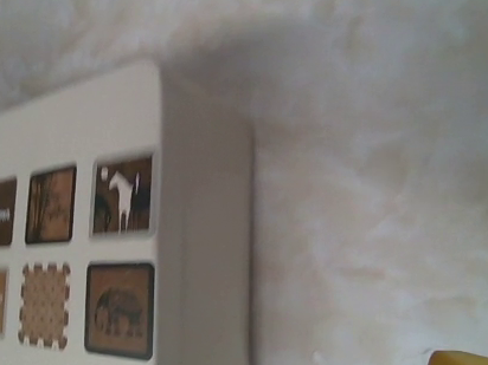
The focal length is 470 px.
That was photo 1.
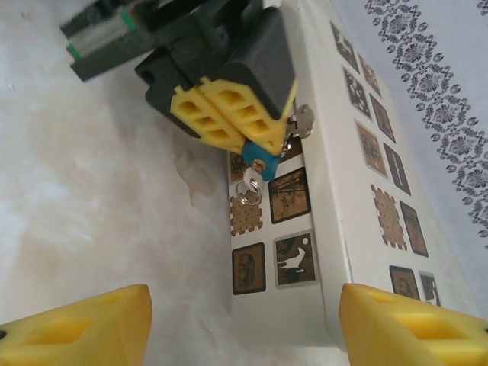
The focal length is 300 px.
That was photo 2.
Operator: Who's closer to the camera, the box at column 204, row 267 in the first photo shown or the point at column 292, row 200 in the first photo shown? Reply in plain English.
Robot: The box at column 204, row 267 in the first photo shown, it seems.
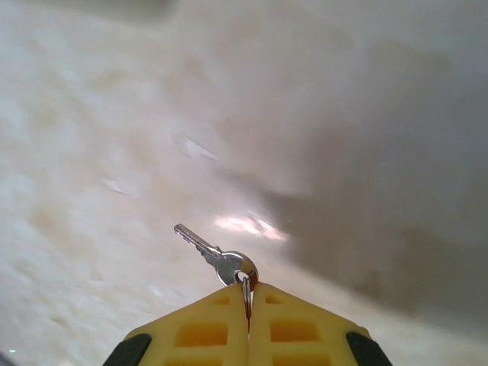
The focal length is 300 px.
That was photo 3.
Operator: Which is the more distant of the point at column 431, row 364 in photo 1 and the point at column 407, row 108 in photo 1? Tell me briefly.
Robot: The point at column 407, row 108 in photo 1, by depth.
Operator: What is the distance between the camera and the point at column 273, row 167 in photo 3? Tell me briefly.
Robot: 0.098 m from the camera.
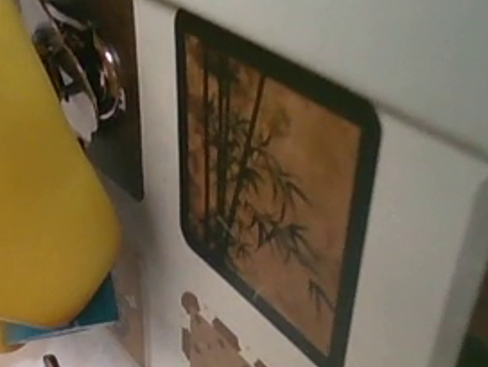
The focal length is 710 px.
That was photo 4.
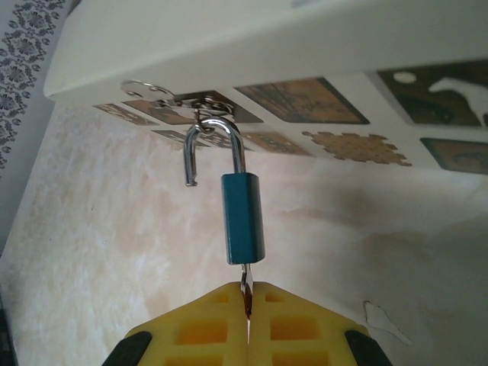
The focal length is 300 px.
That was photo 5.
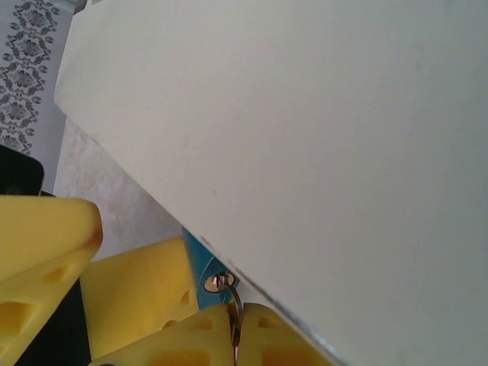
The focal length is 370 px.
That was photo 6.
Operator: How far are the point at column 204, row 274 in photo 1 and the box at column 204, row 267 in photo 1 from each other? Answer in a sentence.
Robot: I get 0.003 m.
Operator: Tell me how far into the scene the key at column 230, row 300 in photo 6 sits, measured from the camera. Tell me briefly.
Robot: Maybe 0.094 m.
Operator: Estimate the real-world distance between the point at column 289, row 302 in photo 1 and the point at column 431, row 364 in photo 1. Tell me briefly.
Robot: Around 0.146 m.
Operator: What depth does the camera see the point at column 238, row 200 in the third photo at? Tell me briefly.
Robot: Approximately 0.108 m.
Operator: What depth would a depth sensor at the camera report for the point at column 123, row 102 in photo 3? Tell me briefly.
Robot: Approximately 0.122 m.
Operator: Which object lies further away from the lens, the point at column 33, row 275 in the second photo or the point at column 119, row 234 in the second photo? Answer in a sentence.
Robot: My answer is the point at column 119, row 234 in the second photo.
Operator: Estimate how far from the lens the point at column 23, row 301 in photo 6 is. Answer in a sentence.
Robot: That's 0.084 m.
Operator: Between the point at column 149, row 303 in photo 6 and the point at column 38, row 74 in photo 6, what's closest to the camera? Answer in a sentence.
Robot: The point at column 149, row 303 in photo 6 is the nearer one.
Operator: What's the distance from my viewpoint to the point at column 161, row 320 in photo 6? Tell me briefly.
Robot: About 0.125 m from the camera.
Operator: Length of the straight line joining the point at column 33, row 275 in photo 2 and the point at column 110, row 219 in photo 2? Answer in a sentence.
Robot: It comes to 0.049 m.
